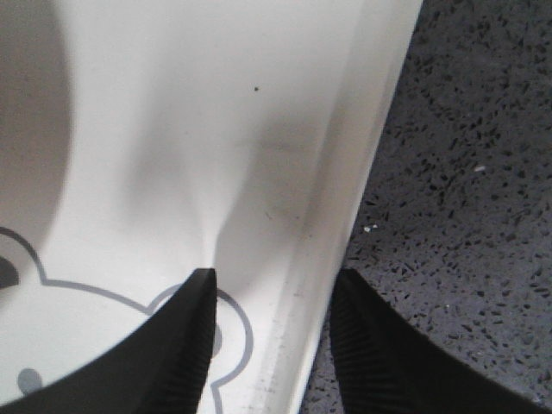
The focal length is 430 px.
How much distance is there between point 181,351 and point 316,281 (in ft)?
0.234

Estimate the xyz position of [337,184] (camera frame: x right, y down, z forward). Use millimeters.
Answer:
(20, -3, 137)

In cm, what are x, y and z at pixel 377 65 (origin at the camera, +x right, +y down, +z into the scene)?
(2.8, -3.6, 12.1)

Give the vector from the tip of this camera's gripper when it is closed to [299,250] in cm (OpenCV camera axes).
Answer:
(0.8, -1.1, 2.1)

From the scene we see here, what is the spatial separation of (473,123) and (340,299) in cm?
6.9

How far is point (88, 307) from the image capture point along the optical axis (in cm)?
14.8

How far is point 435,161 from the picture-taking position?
0.441 ft

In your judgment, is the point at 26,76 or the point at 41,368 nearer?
the point at 26,76

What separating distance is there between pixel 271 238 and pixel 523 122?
0.277ft

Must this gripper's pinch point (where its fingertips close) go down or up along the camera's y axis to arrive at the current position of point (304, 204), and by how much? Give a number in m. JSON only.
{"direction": "up", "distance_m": 0.026}

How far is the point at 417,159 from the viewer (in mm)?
135

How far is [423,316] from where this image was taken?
0.472 feet

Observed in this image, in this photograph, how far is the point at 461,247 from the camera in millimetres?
138

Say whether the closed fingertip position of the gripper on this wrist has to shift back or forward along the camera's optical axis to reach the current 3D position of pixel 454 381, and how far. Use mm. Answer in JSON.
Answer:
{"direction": "back", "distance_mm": 52}

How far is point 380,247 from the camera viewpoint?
0.141 metres

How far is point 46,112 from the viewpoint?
0.136 meters

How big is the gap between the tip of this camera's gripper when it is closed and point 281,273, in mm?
23

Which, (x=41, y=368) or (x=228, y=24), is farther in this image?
(x=41, y=368)

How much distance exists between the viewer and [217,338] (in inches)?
5.84

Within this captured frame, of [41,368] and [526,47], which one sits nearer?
[526,47]

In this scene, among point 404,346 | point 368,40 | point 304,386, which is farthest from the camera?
point 304,386

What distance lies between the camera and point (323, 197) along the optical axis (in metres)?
0.138

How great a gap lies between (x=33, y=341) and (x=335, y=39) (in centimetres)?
14.4

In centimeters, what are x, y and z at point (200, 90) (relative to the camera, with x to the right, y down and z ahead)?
(-2.3, -3.1, 13.2)

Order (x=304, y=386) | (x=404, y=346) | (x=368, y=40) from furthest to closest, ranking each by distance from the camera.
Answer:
(x=304, y=386), (x=368, y=40), (x=404, y=346)

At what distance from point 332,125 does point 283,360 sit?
0.082 meters

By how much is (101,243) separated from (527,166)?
13.7 centimetres
